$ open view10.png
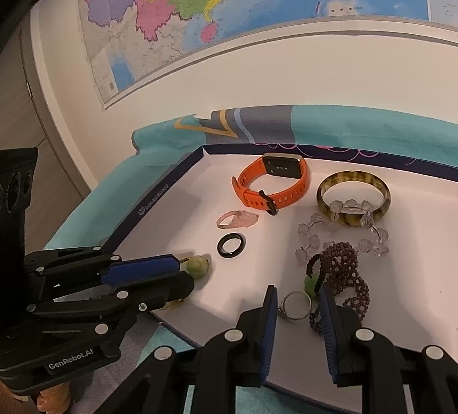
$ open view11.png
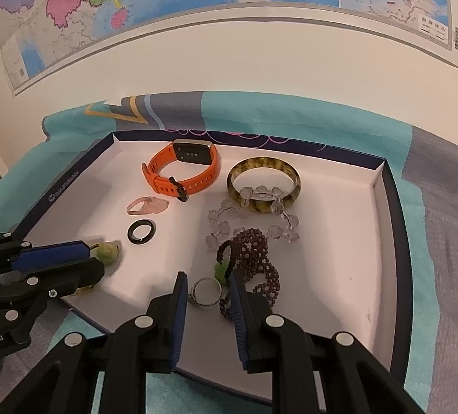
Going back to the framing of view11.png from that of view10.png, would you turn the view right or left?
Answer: right
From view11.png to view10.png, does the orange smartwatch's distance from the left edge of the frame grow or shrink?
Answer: grow
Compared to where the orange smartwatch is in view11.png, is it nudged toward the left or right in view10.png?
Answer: right
